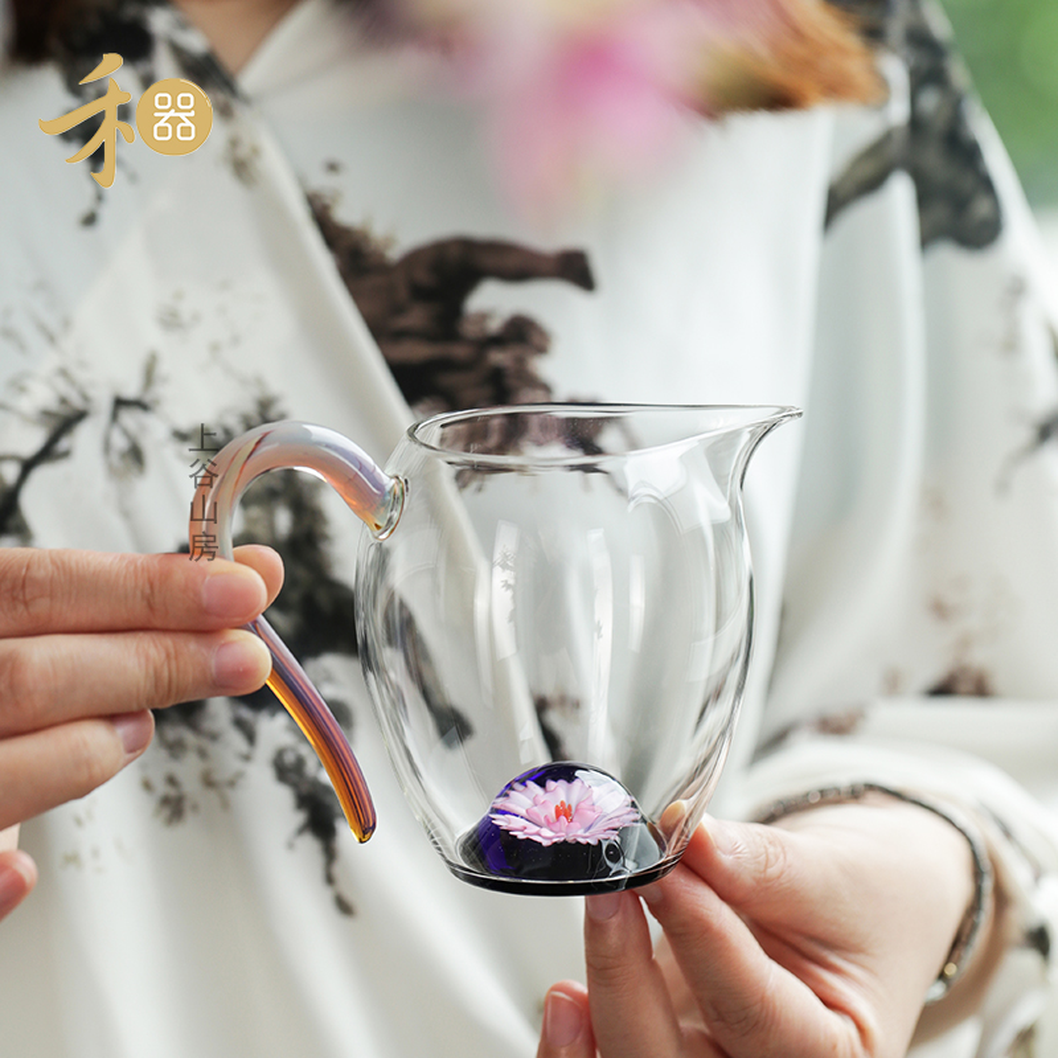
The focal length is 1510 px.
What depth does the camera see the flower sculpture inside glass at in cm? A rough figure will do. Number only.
30
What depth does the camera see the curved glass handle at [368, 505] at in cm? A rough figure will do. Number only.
30
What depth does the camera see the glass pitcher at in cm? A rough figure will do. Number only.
30
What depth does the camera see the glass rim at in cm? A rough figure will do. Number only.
31
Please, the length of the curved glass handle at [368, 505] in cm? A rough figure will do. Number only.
9
